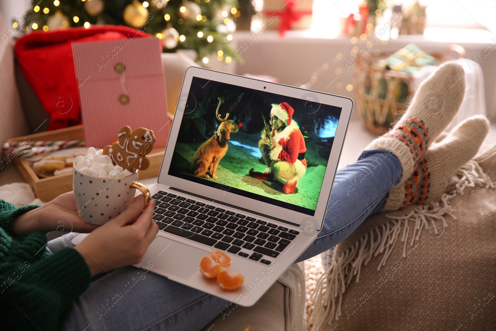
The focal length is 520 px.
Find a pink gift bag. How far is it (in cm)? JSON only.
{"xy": [121, 88], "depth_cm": 109.4}
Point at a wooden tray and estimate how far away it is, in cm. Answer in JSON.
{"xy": [66, 180], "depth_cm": 99.6}
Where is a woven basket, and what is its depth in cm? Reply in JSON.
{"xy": [386, 90], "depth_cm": 184.8}
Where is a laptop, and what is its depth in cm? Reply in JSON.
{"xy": [237, 188], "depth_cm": 85.9}
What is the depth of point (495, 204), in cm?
95.9
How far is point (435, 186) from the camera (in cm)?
103.0
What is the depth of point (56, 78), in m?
1.162
